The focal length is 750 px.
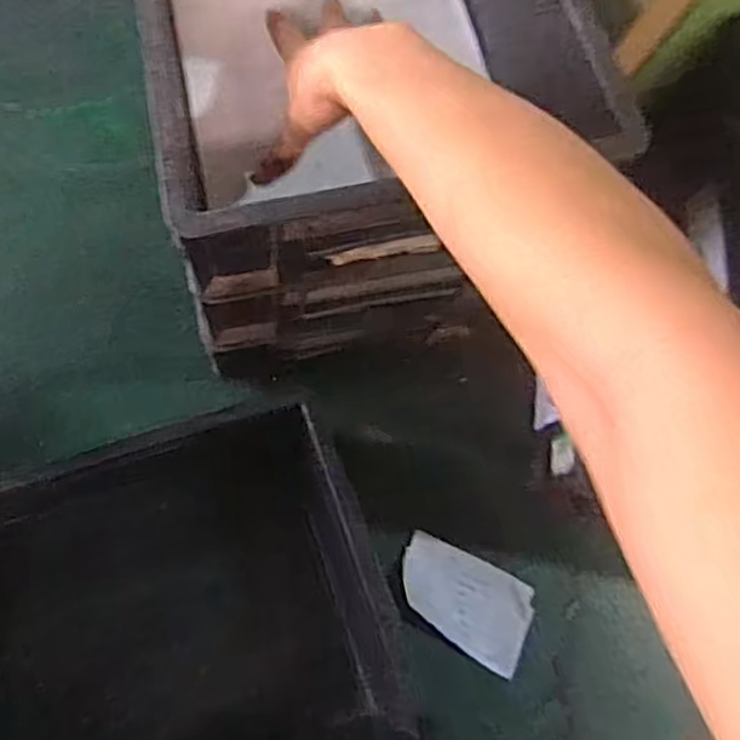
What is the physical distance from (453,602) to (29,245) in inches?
19.12

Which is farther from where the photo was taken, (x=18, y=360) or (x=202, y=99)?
(x=18, y=360)

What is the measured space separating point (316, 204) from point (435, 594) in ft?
1.290

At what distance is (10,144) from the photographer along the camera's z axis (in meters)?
0.681

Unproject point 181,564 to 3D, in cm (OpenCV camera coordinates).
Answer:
(-16.4, 16.2, 65.2)

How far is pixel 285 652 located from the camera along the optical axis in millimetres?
634

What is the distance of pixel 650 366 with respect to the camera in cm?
22.7

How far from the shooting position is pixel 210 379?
654 mm

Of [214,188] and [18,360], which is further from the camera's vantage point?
[18,360]

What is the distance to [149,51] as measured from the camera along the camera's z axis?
377 mm

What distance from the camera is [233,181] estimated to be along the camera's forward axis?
1.590 ft

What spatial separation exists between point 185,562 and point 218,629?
58mm

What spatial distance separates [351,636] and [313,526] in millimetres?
86

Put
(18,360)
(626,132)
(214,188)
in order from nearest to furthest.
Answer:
(626,132), (214,188), (18,360)

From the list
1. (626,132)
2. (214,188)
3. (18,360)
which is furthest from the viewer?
(18,360)

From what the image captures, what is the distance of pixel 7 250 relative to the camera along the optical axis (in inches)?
25.82

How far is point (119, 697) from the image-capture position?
622 mm

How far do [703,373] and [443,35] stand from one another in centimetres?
39.0

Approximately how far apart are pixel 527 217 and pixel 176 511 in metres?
0.485

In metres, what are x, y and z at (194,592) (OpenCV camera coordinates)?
(-0.151, 0.182, 0.648)

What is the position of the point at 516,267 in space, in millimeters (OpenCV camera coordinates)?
(49, -38, 272)

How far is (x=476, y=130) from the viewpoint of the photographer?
0.294m
